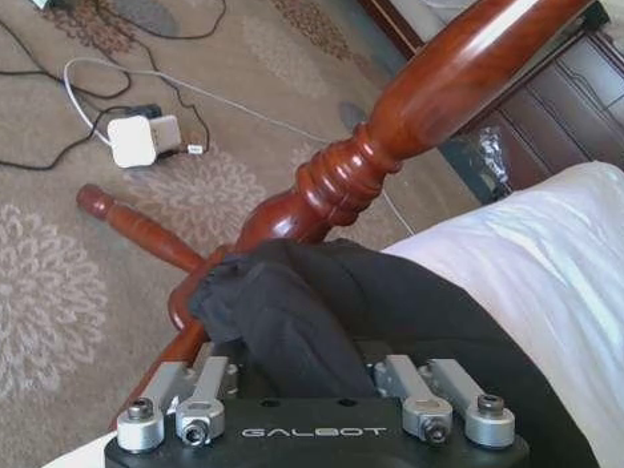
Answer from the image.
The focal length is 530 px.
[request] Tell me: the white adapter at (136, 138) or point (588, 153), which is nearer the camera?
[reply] The white adapter at (136, 138)
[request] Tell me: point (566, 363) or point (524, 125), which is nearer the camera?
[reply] Point (566, 363)
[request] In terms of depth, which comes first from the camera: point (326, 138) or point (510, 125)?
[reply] Point (326, 138)
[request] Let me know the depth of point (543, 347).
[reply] 0.34 m
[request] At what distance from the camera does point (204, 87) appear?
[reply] 1.55 m
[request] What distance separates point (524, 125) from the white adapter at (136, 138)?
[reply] 2.44 m
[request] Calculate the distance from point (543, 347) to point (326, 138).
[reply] 1.66 m
